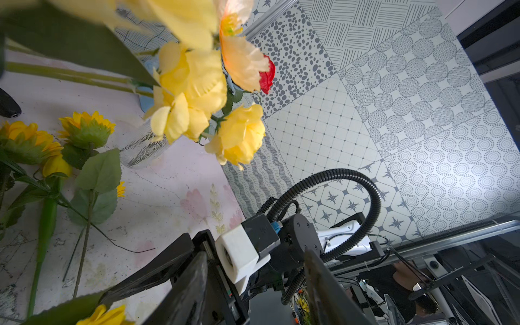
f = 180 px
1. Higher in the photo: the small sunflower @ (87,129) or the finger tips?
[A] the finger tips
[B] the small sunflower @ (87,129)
[B] the small sunflower @ (87,129)
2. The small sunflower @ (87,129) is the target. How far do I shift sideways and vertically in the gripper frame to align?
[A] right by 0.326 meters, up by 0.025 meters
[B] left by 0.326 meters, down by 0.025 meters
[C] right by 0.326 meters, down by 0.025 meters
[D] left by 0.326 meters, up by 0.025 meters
[B] left by 0.326 meters, down by 0.025 meters
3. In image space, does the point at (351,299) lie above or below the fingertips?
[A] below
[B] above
[A] below
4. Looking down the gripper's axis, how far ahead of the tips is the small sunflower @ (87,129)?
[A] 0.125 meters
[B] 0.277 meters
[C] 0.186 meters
[B] 0.277 meters
